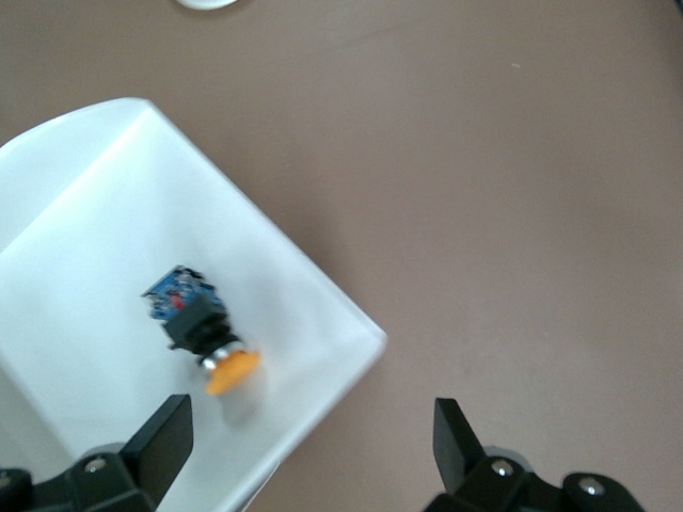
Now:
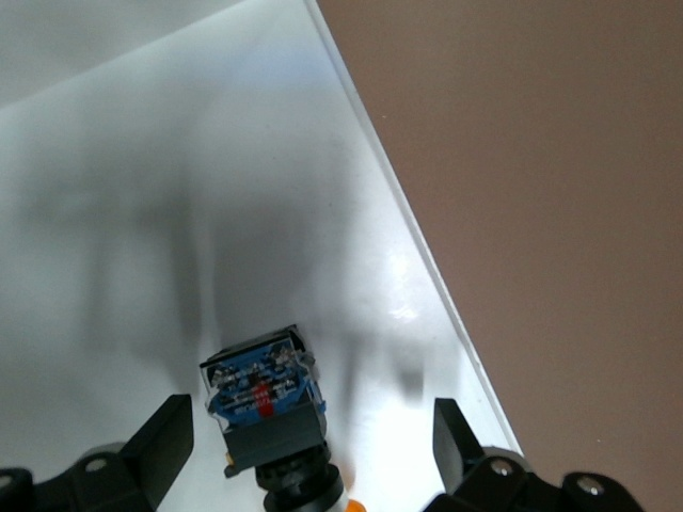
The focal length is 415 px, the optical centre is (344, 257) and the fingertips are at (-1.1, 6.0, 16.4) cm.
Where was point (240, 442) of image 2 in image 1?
[172, 326]
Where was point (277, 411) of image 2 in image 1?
[185, 305]
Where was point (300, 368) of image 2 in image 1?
[193, 280]
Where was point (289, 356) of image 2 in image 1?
[185, 277]
